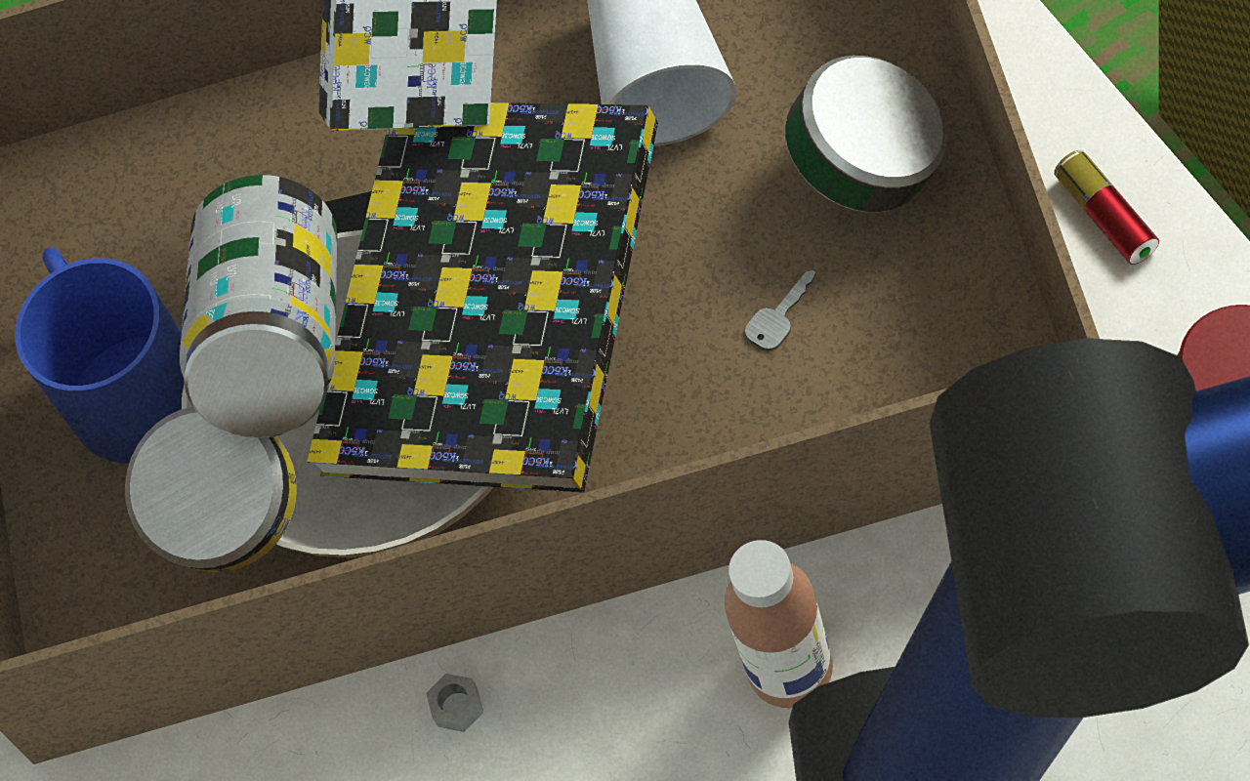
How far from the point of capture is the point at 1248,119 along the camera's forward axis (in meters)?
2.54

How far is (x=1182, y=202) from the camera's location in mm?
1645

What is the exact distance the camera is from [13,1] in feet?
9.86

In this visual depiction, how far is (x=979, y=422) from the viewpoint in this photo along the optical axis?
1.07m

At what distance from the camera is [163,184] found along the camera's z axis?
1755 mm

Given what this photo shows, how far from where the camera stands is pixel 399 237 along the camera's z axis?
5.296 feet

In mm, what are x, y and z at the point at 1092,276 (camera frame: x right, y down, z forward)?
(256, -62, 1633)

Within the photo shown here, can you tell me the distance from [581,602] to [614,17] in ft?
1.10

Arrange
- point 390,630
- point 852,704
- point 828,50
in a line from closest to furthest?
point 852,704 → point 390,630 → point 828,50

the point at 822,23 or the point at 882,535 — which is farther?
the point at 822,23

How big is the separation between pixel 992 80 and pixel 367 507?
0.41 metres

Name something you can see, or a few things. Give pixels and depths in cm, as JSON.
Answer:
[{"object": "mug", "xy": [96, 344], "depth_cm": 169.6}, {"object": "book", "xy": [487, 299], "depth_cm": 158.1}]

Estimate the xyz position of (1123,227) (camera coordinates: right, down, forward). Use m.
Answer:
(0.271, -0.088, 1.620)

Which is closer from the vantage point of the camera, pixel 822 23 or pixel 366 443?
pixel 366 443

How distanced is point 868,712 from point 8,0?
1.92 meters

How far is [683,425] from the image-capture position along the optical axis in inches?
64.16

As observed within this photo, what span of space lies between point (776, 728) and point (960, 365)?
22.8 cm

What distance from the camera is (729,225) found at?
1.68m
